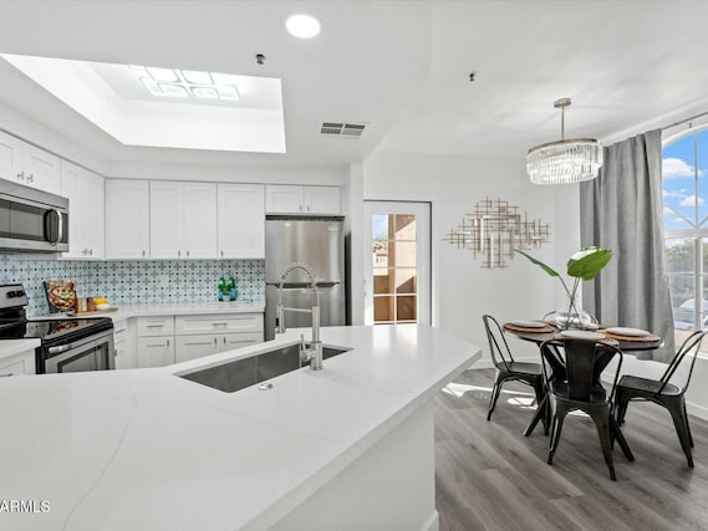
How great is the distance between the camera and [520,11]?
80.6 inches

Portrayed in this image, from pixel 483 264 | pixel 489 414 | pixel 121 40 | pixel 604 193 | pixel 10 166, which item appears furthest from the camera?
pixel 483 264

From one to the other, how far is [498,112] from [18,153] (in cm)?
371

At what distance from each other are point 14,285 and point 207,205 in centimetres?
174

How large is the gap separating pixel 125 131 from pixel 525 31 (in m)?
3.18

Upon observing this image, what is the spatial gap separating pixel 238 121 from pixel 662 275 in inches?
163

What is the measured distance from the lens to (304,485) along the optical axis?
73 cm

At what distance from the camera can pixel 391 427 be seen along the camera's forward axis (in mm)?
1044

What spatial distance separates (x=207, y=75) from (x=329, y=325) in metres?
2.42

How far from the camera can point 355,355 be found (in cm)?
176

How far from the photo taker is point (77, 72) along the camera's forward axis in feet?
8.83

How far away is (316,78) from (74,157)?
242 centimetres

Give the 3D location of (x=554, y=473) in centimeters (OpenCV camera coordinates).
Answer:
(123, 127, 238)

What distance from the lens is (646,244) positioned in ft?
12.0

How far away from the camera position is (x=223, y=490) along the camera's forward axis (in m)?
0.70

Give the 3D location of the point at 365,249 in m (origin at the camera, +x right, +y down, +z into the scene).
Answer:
(0.14, -0.19, 4.69)

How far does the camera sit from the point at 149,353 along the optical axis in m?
3.72

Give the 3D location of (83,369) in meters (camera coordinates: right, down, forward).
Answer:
(-1.79, 0.69, 2.60)

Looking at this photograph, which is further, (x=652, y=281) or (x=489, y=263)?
(x=489, y=263)

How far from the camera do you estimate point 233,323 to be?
12.6 ft

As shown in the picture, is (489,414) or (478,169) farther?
(478,169)

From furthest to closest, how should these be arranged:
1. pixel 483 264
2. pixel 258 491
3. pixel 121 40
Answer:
1. pixel 483 264
2. pixel 121 40
3. pixel 258 491

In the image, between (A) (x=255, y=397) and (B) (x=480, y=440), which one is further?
(B) (x=480, y=440)
